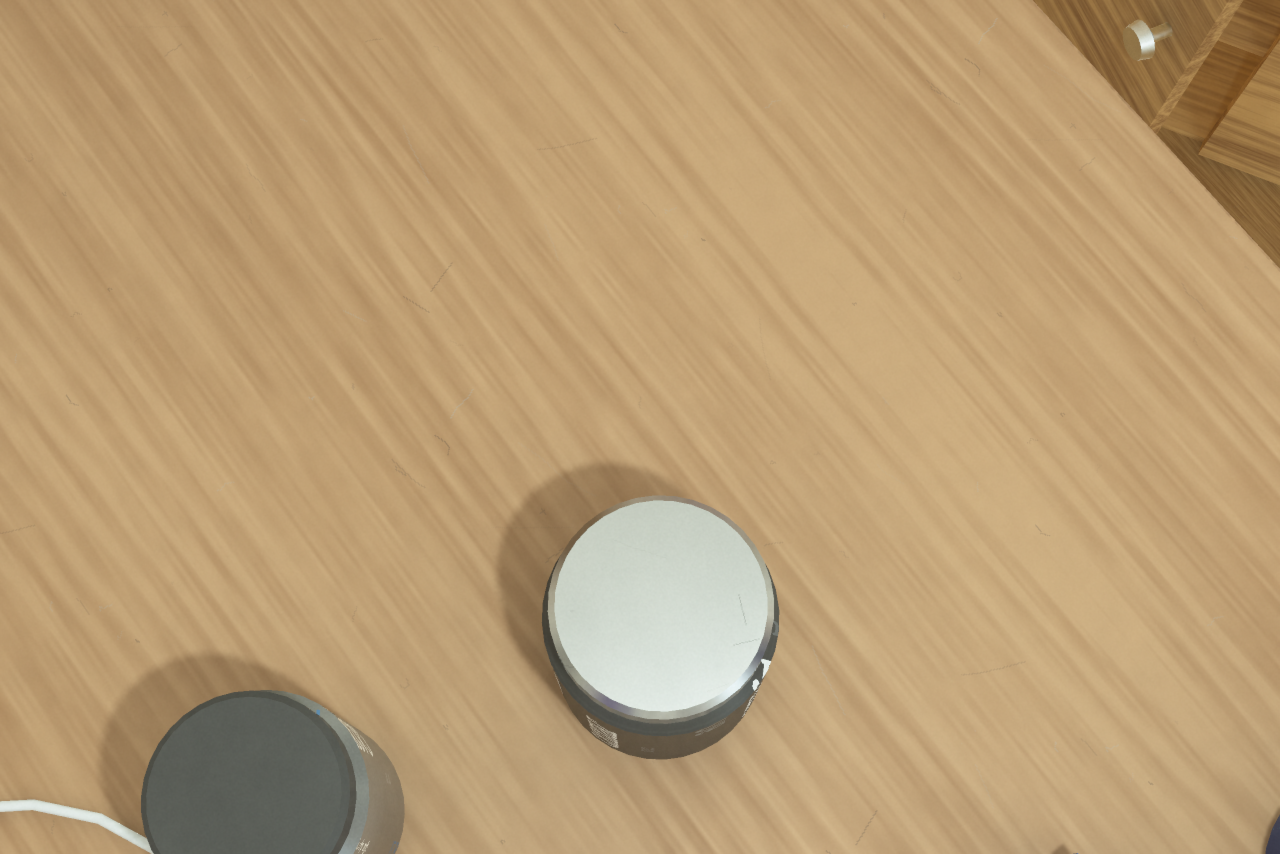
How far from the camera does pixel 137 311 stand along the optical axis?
2.021 ft

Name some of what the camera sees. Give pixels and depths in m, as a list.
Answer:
- jar (660, 625): 0.481 m

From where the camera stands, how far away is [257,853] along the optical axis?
466mm

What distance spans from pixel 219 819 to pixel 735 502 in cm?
21.2

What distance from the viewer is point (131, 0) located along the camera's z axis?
0.65 meters

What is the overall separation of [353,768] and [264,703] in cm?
3.3

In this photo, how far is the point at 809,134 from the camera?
63.4 centimetres

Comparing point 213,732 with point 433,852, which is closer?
point 213,732

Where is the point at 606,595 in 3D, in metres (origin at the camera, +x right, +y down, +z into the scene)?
(-0.009, 0.048, 0.484)

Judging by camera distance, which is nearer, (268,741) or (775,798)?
(268,741)

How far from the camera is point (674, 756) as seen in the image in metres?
0.56

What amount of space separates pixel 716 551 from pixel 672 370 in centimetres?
13.4

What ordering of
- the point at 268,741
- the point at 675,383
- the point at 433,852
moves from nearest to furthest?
the point at 268,741, the point at 433,852, the point at 675,383

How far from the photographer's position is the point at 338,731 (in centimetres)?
49.3

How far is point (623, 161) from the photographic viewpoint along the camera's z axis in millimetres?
631

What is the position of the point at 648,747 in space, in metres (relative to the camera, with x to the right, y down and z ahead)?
(0.003, 0.099, 0.527)

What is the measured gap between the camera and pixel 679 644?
1.575ft

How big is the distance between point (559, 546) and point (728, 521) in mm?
115
